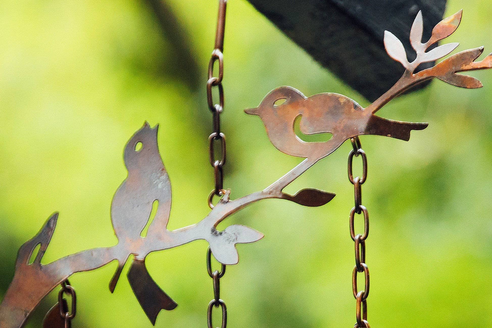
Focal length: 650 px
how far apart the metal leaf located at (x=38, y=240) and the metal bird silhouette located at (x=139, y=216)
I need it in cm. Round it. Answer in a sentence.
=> The distance of the metal leaf located at (x=38, y=240) from the metal bird silhouette located at (x=139, y=216) is about 6 cm.
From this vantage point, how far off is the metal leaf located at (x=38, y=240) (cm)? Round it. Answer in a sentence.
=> The camera sees the metal leaf located at (x=38, y=240) at a depth of 34 cm.
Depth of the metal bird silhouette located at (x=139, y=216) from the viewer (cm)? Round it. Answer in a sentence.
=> The z-distance from the camera to the metal bird silhouette located at (x=139, y=216) is 33 cm.
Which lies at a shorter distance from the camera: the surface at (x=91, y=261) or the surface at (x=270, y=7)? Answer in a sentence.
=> Of the surface at (x=91, y=261) and the surface at (x=270, y=7), the one in front from the camera's view is the surface at (x=91, y=261).
